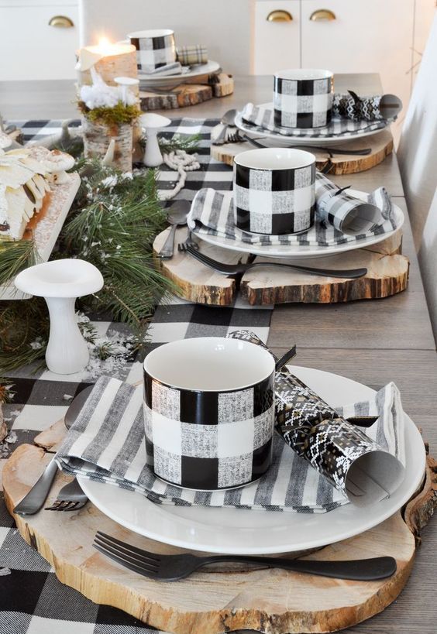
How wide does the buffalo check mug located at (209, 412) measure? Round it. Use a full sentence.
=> To fit around the buffalo check mug located at (209, 412), the fingers should spread 9 cm.
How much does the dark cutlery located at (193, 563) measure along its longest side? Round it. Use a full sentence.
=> Measured along its longest side, the dark cutlery located at (193, 563) is about 21 cm.
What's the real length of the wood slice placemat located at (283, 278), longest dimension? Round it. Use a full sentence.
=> The longest visible dimension of the wood slice placemat located at (283, 278) is 27 cm.
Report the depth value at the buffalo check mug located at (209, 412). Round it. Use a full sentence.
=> From the lens, the buffalo check mug located at (209, 412) is about 88 cm away.
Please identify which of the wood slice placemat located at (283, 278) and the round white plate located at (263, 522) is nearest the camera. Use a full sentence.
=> Between the wood slice placemat located at (283, 278) and the round white plate located at (263, 522), the lens is nearest to the round white plate.
